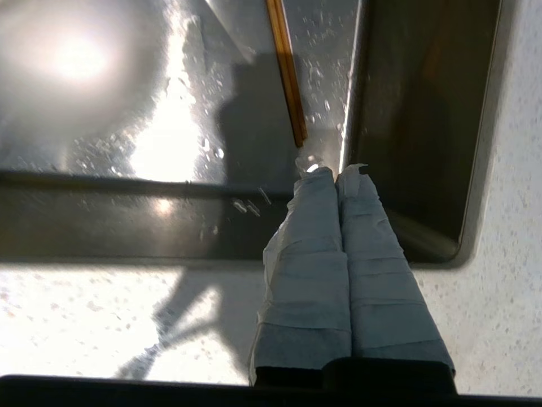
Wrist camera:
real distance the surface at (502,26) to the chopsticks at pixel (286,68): 230 millimetres
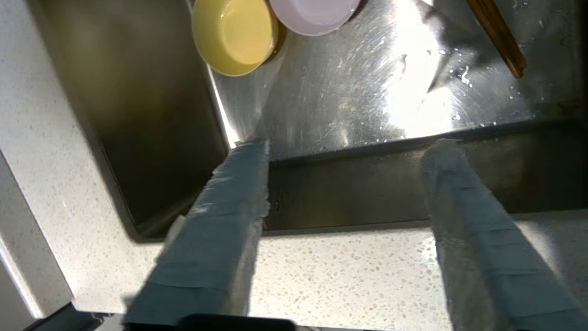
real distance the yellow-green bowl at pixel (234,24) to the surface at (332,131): 195 millimetres
